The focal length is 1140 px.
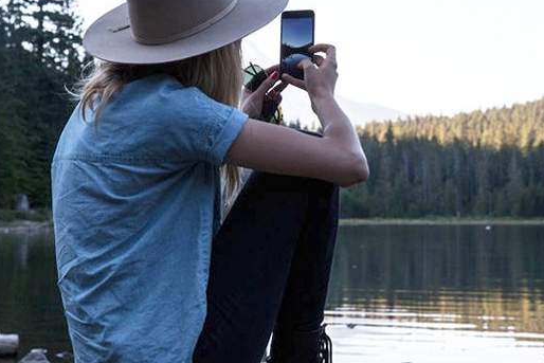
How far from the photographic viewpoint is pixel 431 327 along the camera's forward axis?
1612cm

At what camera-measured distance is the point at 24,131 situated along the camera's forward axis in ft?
201

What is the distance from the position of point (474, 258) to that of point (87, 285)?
35.6 metres

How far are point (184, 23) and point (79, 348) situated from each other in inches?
40.1

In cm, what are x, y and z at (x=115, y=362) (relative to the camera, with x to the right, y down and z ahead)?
(-45, 52, 330)

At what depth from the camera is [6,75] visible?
60.9m

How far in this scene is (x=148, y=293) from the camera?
10.7 ft

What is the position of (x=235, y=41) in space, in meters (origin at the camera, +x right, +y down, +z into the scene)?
(-0.11, -0.43, 3.48)

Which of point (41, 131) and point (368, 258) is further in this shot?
point (41, 131)

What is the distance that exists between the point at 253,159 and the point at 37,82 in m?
63.9

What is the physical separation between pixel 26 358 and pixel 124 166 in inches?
277

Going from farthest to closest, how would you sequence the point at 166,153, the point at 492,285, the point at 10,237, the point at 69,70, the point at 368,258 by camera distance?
the point at 69,70, the point at 10,237, the point at 368,258, the point at 492,285, the point at 166,153

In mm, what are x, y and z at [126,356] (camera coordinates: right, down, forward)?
(-417, 500, 3273)

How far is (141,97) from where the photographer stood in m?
3.31

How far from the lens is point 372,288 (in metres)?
23.4

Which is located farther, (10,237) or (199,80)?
(10,237)

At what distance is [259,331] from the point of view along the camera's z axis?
3.42 meters

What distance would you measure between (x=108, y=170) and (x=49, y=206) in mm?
58147

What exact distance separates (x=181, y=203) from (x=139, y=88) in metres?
0.36

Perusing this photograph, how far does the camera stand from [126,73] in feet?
11.3

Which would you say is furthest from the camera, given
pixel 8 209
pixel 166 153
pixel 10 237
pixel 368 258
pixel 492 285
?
pixel 8 209

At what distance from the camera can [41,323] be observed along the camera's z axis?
14499 mm

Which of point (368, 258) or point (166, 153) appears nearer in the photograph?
point (166, 153)
